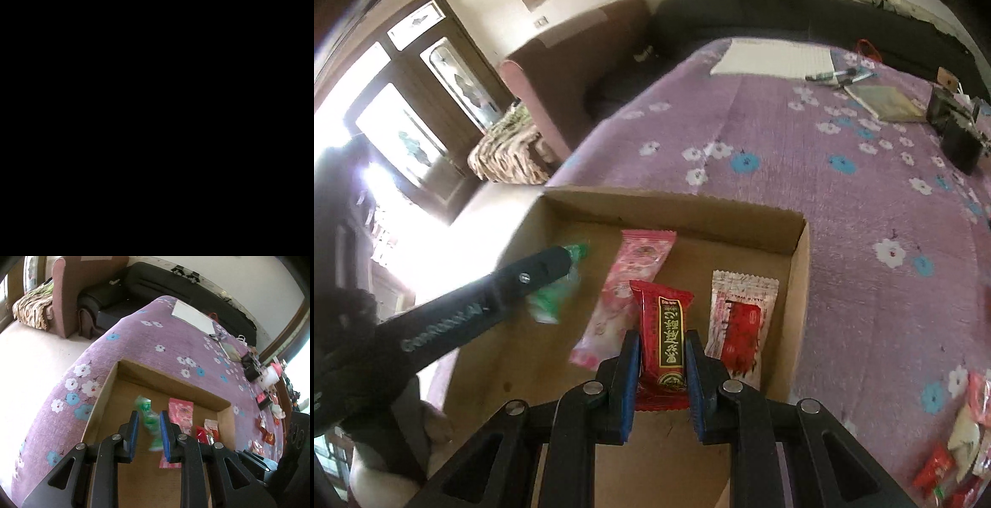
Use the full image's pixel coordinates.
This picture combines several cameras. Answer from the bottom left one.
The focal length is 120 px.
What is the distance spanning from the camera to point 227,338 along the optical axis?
41.0 cm

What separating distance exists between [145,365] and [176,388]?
53 mm

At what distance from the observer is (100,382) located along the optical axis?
0.478 ft

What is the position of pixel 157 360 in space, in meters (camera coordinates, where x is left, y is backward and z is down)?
(-0.015, -0.204, -0.039)

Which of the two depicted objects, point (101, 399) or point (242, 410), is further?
point (242, 410)

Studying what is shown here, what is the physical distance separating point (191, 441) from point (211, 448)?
17mm

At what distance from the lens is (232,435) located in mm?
147

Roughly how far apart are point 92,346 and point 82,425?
0.12m

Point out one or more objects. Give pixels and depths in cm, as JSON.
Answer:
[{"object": "blurry green twist-wrapped candy", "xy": [151, 422], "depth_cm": 14.2}]

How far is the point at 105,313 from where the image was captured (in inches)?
32.01

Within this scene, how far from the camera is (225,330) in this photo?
0.44m

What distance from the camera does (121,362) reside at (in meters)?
0.14

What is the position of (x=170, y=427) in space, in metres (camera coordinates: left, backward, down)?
(-0.017, -0.091, 0.035)

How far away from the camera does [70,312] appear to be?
0.79 m

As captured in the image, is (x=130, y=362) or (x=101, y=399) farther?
(x=130, y=362)

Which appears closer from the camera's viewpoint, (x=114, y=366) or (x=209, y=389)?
(x=114, y=366)

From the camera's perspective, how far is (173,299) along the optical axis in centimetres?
42.1

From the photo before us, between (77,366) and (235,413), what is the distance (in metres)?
0.32
